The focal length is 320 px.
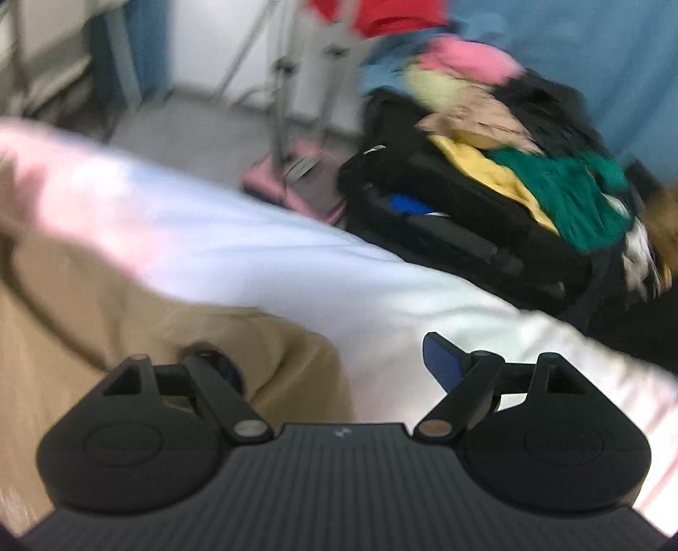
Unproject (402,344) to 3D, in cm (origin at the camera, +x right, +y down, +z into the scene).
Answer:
(3.2, 4.3, 16.7)

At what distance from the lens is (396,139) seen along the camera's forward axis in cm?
63.4

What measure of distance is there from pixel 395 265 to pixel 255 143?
118.3 centimetres

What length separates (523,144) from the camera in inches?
24.39

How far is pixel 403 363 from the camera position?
161 millimetres

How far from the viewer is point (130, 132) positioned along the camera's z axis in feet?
3.568

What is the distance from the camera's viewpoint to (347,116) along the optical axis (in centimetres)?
112.3

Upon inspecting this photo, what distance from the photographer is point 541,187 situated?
587mm

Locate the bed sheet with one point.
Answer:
[276,263]

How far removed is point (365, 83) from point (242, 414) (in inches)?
34.74

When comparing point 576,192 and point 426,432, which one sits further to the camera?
point 576,192

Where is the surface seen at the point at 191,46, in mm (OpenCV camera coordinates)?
(-691, -987, 1040)

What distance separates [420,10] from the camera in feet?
1.768

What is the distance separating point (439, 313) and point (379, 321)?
4.2 centimetres

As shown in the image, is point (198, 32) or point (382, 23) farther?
point (198, 32)

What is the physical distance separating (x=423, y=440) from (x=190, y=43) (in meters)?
1.584

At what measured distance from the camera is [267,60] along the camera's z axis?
3.481 feet

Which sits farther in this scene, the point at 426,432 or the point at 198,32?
the point at 198,32
